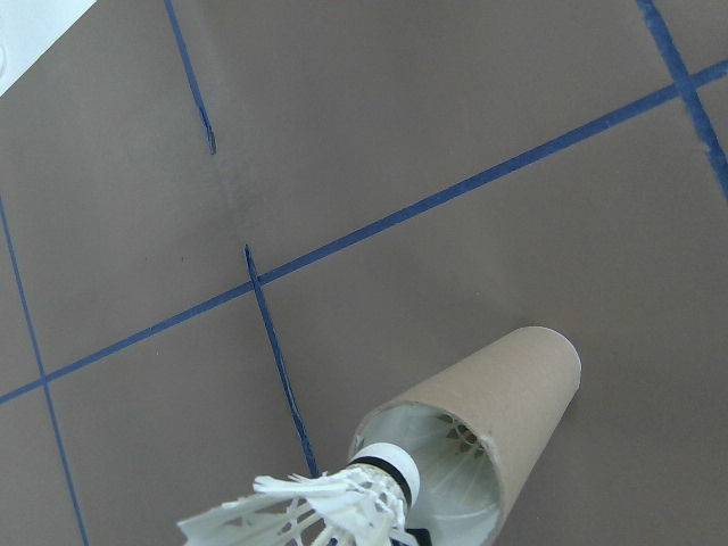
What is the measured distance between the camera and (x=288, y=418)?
0.531 meters

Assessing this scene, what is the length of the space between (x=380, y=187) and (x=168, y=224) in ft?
0.873

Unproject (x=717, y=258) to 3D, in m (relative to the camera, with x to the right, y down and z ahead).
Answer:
(0.231, -0.016, 0.350)

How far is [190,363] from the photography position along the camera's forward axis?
0.593 metres

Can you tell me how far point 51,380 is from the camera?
72.3 centimetres

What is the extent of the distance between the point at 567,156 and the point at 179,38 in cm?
42.6

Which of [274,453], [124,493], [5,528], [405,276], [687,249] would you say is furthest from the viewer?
[5,528]

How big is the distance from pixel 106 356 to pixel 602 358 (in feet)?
1.852

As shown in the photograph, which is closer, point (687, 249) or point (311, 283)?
point (687, 249)

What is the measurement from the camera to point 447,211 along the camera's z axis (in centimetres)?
43.8

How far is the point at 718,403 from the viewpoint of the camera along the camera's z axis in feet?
1.162

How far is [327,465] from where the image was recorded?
1.680 feet

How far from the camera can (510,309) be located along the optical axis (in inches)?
16.46

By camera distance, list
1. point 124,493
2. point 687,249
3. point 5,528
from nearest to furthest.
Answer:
point 687,249 < point 124,493 < point 5,528

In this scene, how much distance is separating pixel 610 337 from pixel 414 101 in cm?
24.1

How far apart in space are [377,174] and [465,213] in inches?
3.47

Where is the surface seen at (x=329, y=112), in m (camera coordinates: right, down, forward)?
(-0.031, -0.155, 0.488)

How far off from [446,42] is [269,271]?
0.263 meters

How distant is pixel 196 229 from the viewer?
0.577 m

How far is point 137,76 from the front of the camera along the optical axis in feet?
1.996

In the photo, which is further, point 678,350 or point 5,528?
point 5,528

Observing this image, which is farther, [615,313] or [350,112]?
[350,112]

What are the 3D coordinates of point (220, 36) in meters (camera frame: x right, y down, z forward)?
(-0.146, -0.250, 0.545)
